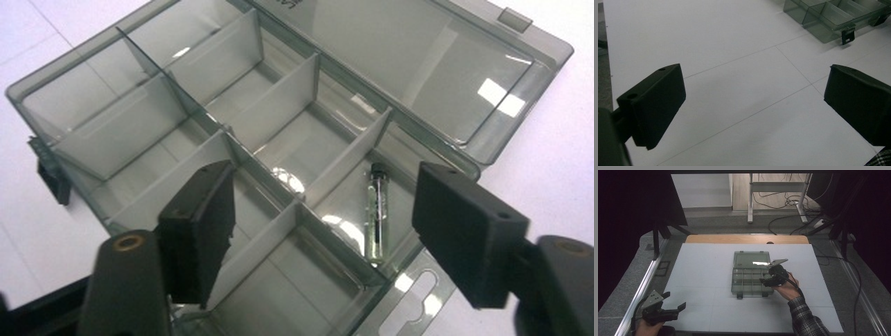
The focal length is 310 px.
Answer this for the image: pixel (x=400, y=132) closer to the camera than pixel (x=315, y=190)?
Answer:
No
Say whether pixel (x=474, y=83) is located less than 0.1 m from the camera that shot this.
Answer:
No
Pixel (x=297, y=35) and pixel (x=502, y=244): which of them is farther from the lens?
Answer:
pixel (x=297, y=35)
